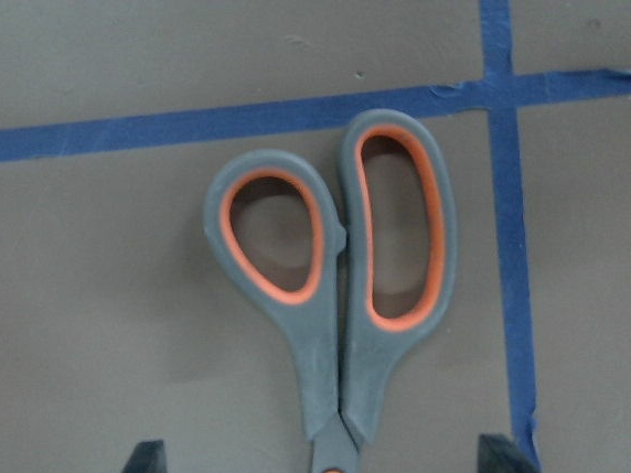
If the robot moves its gripper to the left, does the gripper head away from the handle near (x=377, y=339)? Return a boolean. true
Which vertical image direction should the gripper follow to line up with the scissors? up
Looking through the camera, how would the scissors near (x=342, y=377) have to move, left/right, up/down and forward/back, to end up at the handle near (x=377, y=339)? Answer in cm. 1.1 cm to the right; 1.3 cm up; 0.4 cm back
